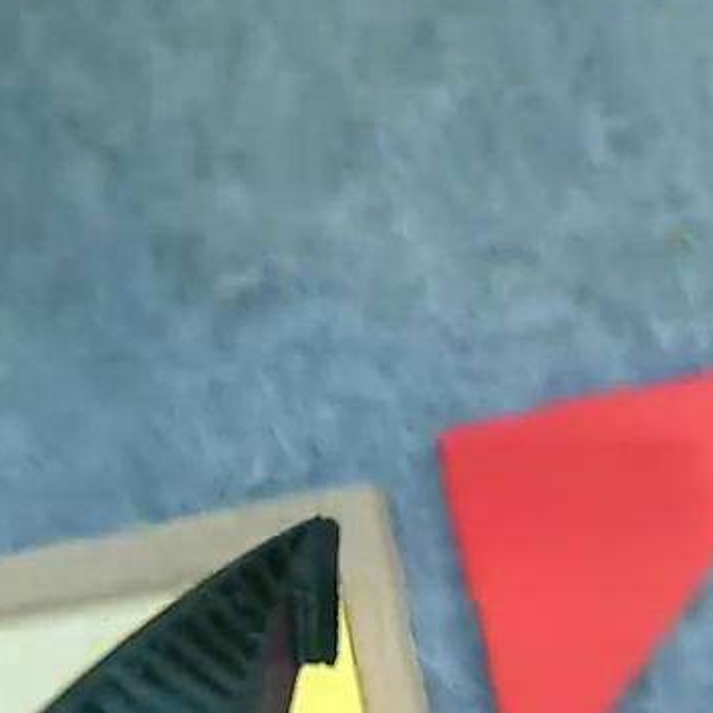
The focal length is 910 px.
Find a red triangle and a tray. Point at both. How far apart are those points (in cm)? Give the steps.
Red triangle: pixel (617, 498), depth ~ 16.0 cm
Tray: pixel (111, 566), depth ~ 17.7 cm
Difference in the image plane ~ 9.6 cm
Depth difference = 17.7 - 16.0 = 1.7 cm
Straight-line distance = sqrt(difference in the image plane**2 + depth difference**2) = sqrt(9.6**2 + 1.7**2) = 9.7 cm
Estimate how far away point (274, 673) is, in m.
0.100
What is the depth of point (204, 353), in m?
0.181
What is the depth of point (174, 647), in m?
0.096
